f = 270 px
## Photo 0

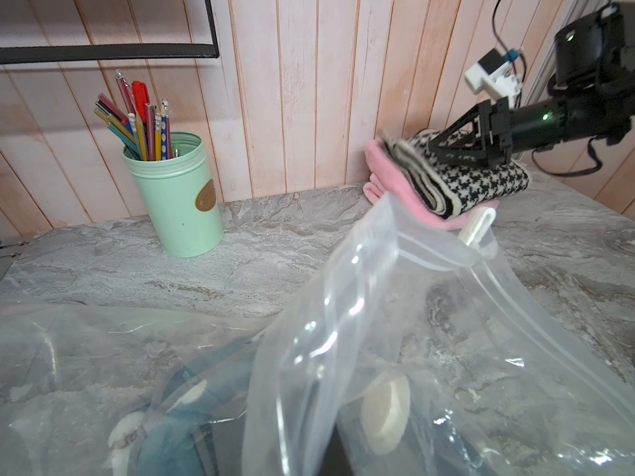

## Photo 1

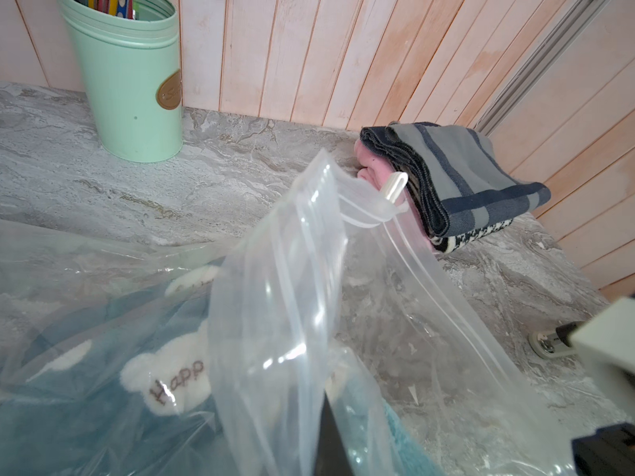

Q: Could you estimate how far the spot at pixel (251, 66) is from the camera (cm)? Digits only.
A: 44.8
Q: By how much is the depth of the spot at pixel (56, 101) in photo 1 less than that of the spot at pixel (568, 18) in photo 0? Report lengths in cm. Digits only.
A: 22.3
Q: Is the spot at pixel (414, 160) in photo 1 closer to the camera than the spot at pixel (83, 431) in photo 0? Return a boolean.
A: False
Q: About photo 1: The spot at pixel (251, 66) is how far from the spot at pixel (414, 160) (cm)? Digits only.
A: 30.6
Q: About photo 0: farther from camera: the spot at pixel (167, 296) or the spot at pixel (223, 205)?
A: spot at pixel (223, 205)
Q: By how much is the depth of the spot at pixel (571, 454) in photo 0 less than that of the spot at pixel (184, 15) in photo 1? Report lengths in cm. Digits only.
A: 11.9
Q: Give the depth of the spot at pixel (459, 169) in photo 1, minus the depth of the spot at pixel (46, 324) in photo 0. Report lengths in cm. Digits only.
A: 10.5
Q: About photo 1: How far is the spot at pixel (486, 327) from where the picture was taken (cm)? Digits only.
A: 38.7
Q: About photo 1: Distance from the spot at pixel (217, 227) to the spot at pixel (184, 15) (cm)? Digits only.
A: 29.3
